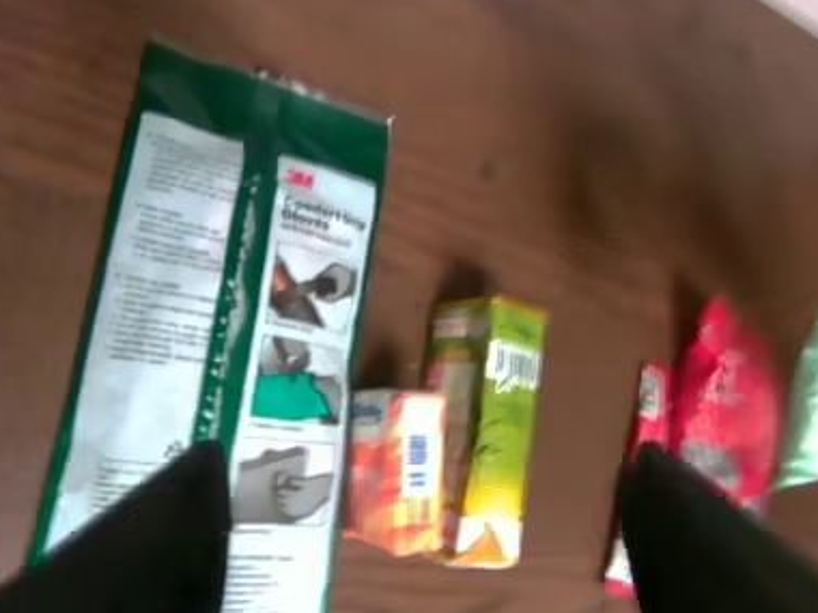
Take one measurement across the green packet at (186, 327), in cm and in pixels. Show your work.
Physical size ≈ 13.1 cm
Opposite edges: (88, 305), (350, 364)
Size in pixels = √((350 − 88)² + (364 − 305)²) = 269 px
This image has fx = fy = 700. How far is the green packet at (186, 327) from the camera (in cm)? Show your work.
Distance = focal length × physical size / size in pixels = 700 × 13.1 / 269 = 34.1 cm
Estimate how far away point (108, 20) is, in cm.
33.9
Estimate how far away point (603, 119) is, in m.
0.53
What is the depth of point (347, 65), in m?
0.41
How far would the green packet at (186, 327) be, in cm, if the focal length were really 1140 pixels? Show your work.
Distance = focal length × physical size / size in pixels = 1140 × 13.1 / 269 = 55.5 cm
